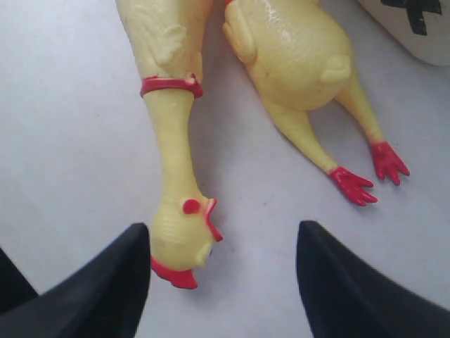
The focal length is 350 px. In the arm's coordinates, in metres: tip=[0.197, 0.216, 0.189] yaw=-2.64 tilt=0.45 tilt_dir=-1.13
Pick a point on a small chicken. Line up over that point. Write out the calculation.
Small chicken: pixel (294, 51)
Spot straight below the gripper: (213, 210)
Gap right in the picture ~ 0.060 m
Gap up in the picture ~ 0.126 m
Picture right, in the arm's axes = (cos(yaw), sin(yaw)) = (cos(-2.64), sin(-2.64)) = (-0.877, -0.481)
Picture up, in the arm's axes = (-sin(yaw), cos(yaw)) = (0.481, -0.877)
Move = gap right * picture right + gap up * picture up = 0.060 * (-0.877, -0.481) + 0.126 * (0.481, -0.877) = (0.008, -0.139) m
Goal = tip + move = (0.197, 0.216) + (0.008, -0.139) = (0.205, 0.077) m
Length of the move = sqrt(0.008**2 + (-0.139)**2) = 0.139 m
Lined up to begin with (within 0.02 m)? 0.139 >= 0.02, so no
